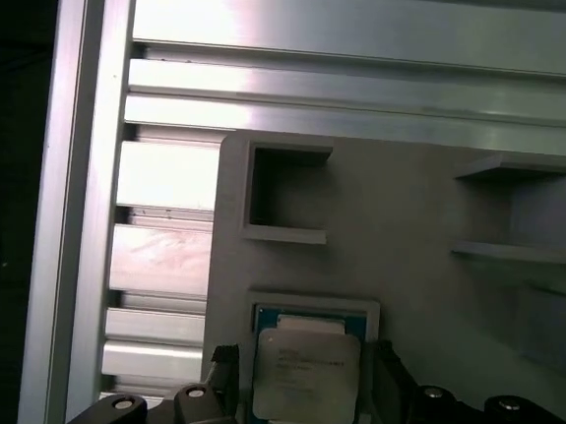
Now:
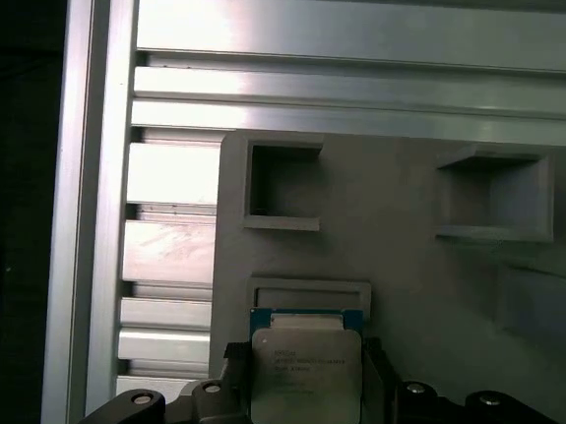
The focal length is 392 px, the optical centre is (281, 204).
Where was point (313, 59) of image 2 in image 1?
[323, 56]
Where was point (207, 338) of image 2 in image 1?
[199, 355]
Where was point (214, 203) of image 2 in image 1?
[211, 208]
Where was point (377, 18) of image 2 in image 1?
[393, 14]
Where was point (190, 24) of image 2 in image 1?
[191, 14]
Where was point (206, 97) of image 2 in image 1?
[206, 94]
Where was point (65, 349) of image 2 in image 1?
[45, 362]
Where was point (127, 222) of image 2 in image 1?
[116, 227]
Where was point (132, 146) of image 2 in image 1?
[124, 144]
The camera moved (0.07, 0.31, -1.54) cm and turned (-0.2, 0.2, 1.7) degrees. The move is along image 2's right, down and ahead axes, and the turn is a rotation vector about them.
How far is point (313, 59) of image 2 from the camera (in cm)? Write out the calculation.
Match in image 1: (323, 56)
Lens distortion: small
Without the rotation = (323, 56) rotated by (0.2, -0.2, -1.7) degrees = (317, 53)
Disparity in y = 53 − 59 = -6 px, too small to triangulate
Estimated depth ≈ 20.3 cm
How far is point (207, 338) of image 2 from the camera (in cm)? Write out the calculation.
Match in image 1: (199, 355)
Lens distortion: small
Without the rotation = (199, 355) rotated by (0.2, -0.2, -1.7) degrees = (202, 356)
Disparity in y = 356 − 338 = 18 px
Pixels from centre = 356 − 204 = 152 px
Depth = (focal length × move down − pixels from centre × move ahead) / disparity = (392 × 0.31 − 152 × (-1.54)) / 18 = (121.52 − (-234.08)) / 18 = 355.6 / 18 = 19.8 cm
